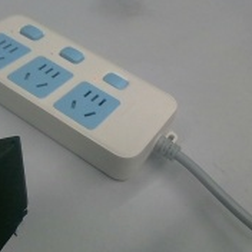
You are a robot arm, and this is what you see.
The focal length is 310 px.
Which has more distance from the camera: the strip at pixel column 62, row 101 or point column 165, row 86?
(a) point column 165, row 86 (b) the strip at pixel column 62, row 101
a
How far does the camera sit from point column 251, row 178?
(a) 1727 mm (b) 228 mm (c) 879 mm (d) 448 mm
b
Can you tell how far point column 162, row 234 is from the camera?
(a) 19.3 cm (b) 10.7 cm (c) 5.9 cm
a
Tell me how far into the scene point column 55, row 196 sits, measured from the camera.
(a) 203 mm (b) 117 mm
a
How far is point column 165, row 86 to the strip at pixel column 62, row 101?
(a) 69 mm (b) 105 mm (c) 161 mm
b
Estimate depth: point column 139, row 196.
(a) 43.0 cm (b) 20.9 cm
b
